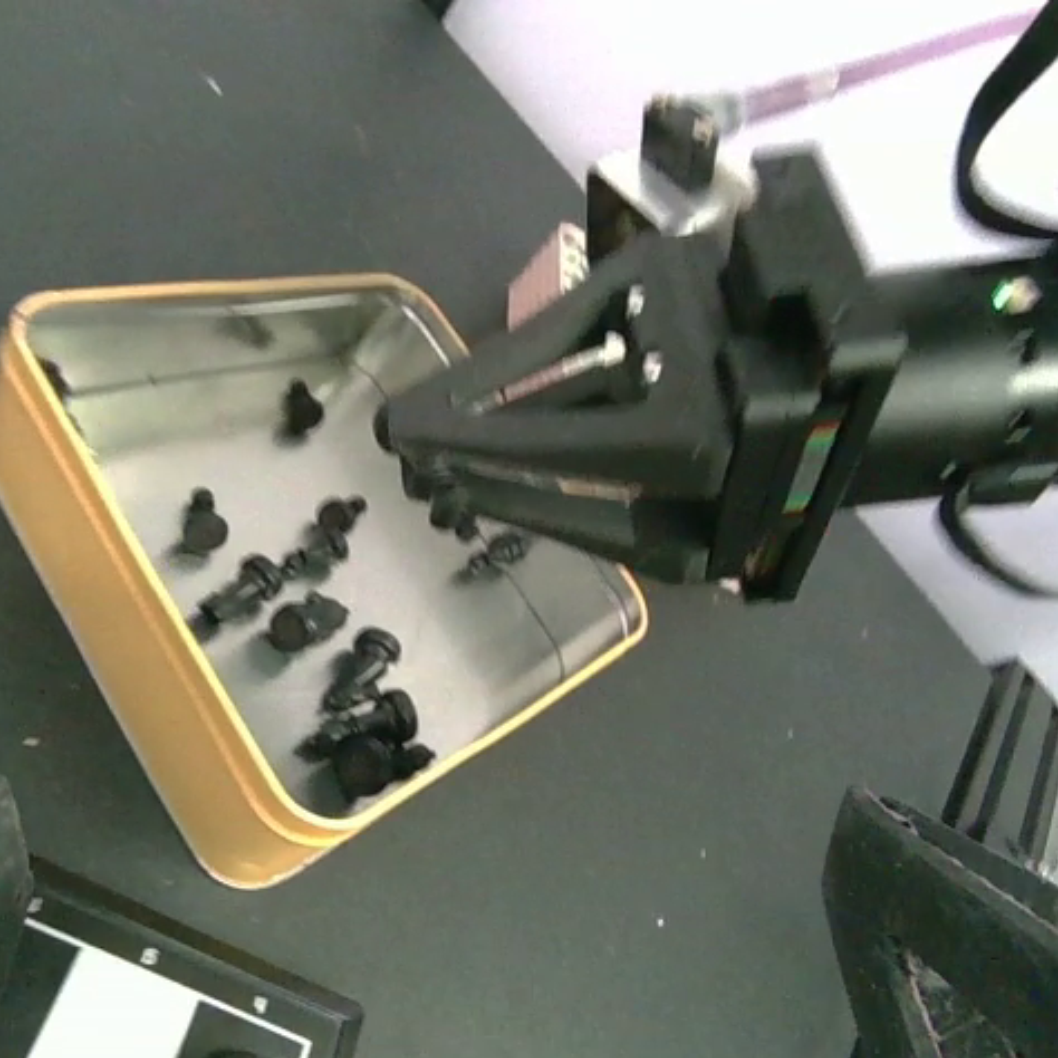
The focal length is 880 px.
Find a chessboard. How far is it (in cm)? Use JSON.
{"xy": [119, 987], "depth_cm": 20.9}
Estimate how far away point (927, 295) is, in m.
0.189
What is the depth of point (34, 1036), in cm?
19.5
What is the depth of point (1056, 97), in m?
0.536
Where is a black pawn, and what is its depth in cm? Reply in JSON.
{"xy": [302, 411], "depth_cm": 36.2}
